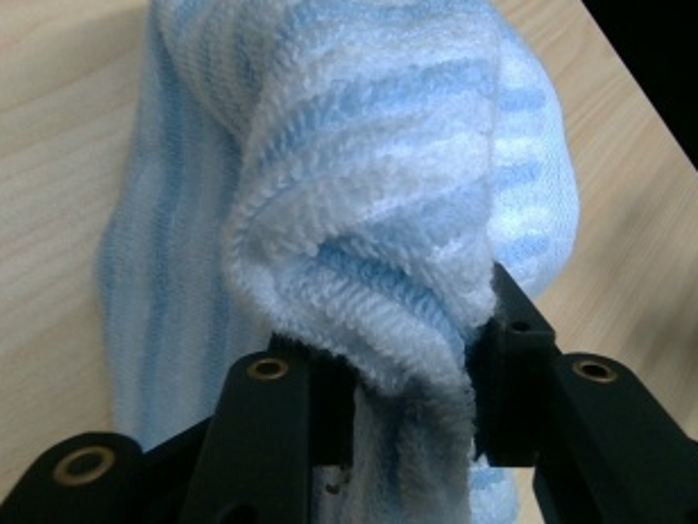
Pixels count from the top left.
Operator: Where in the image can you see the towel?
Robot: [377, 216]
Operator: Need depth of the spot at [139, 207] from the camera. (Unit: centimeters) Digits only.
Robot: 15.0
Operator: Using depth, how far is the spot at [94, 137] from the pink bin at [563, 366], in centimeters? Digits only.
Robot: Not in this picture
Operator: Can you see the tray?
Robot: No
